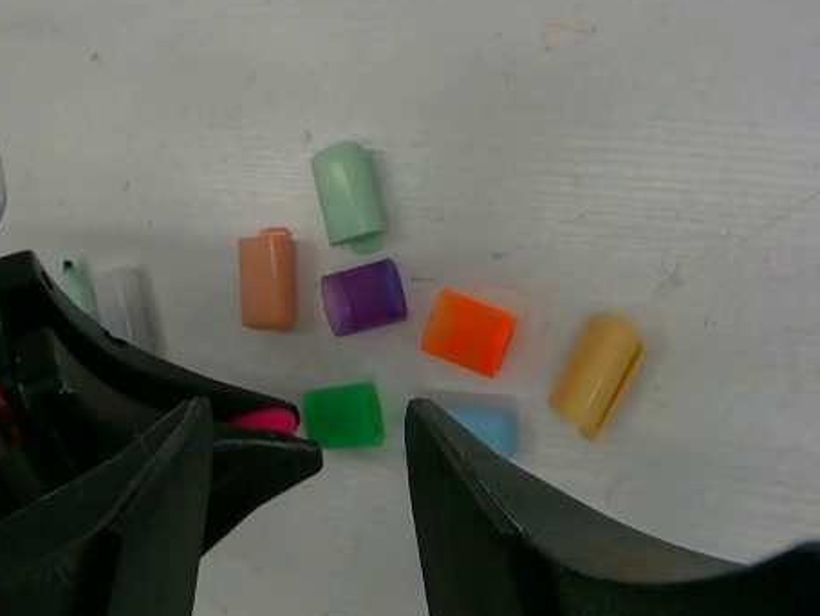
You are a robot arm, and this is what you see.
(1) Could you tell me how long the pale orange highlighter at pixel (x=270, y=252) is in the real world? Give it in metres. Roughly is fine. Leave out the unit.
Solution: 0.04
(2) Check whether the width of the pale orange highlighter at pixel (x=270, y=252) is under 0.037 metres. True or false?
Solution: true
